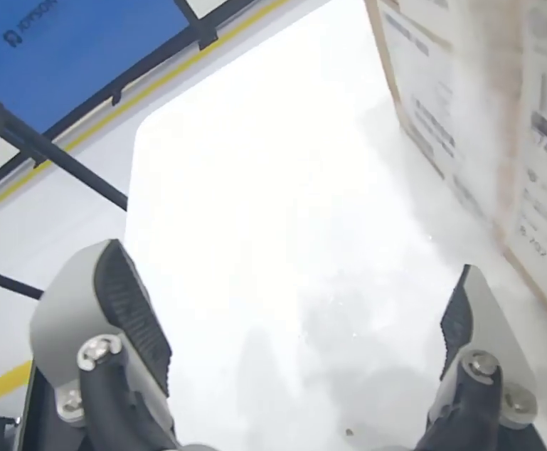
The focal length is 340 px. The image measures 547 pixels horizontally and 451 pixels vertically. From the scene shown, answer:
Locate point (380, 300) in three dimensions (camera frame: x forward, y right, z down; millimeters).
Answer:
(191, 62, 43)

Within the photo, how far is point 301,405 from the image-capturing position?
0.592ft

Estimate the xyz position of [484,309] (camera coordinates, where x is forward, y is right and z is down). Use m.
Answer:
(0.098, 0.065, 0.026)

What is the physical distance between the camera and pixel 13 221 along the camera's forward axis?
2098 mm

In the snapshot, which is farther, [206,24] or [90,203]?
[206,24]

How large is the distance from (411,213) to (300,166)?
10.4cm

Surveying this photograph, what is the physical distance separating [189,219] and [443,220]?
21.1 cm

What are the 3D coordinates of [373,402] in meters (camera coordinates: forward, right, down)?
(0.164, 0.051, 0.091)

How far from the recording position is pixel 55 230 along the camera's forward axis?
1.79m

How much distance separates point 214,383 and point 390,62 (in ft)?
0.73

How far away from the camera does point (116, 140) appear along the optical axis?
2094 mm

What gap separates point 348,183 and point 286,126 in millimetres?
100

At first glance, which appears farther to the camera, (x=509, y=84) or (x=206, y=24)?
(x=206, y=24)

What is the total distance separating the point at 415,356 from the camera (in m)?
0.17

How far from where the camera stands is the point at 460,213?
0.20 m

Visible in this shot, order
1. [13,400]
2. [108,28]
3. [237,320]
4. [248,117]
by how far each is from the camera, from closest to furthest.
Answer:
[237,320], [248,117], [13,400], [108,28]

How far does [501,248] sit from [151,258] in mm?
269

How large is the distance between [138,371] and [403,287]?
152 millimetres

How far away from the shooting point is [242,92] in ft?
1.27

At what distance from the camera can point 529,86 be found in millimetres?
90

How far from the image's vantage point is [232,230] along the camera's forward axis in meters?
0.28

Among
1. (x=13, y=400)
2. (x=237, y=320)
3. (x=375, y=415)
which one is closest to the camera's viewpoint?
(x=375, y=415)

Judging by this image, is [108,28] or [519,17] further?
[108,28]
